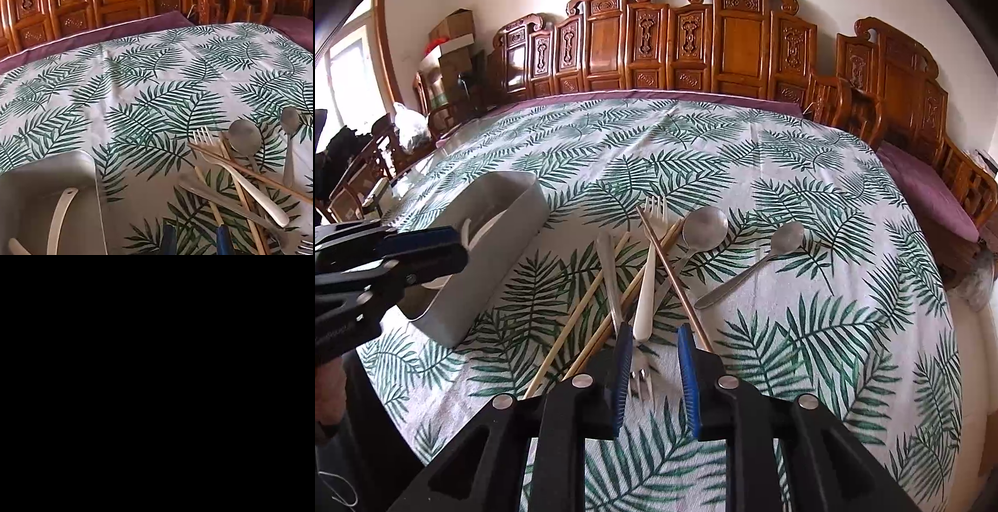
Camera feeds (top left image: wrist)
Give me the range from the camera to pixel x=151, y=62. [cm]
approx. 52.0 centimeters

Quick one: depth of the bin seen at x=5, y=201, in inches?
approx. 9.0 inches

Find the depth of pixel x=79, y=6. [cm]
approx. 114.6 centimeters

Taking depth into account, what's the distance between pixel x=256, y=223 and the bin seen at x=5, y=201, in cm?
approx. 26.4 centimeters

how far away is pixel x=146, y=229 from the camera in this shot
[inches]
approx. 9.1 inches

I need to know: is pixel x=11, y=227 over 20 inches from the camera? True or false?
false

